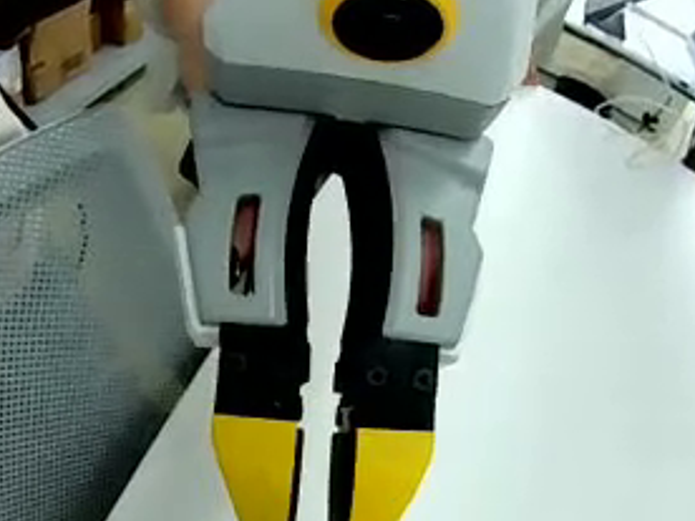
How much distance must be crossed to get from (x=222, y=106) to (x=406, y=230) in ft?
0.20

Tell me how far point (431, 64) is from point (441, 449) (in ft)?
0.84

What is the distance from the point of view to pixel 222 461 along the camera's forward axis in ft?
0.39

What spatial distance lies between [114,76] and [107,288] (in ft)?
5.11

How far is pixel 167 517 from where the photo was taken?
247 millimetres

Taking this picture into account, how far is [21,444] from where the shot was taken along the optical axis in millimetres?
225

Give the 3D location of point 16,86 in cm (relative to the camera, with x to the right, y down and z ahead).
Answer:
(-91.9, -53.5, 126.2)

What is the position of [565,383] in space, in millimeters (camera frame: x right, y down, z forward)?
(163, 86, 365)

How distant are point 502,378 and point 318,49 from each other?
0.973 feet

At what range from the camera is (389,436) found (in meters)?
0.13

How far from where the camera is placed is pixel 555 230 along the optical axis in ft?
1.59

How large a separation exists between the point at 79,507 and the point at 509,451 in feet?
0.89

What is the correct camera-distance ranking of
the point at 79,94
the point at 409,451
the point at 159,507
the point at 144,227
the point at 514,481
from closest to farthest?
1. the point at 409,451
2. the point at 159,507
3. the point at 144,227
4. the point at 514,481
5. the point at 79,94

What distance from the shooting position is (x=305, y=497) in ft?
0.89

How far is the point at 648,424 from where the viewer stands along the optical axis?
35.8 centimetres

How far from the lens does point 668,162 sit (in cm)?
68.5

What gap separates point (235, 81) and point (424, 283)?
0.232 feet

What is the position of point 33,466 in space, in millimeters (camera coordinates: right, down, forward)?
(-165, 105, 231)

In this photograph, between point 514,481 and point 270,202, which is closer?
point 270,202

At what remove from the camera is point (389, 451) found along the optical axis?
4.90 inches

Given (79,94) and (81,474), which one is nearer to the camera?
(81,474)

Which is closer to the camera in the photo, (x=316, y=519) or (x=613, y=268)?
(x=316, y=519)

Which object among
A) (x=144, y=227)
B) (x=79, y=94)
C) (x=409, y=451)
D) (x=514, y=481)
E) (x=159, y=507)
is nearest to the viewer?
(x=409, y=451)
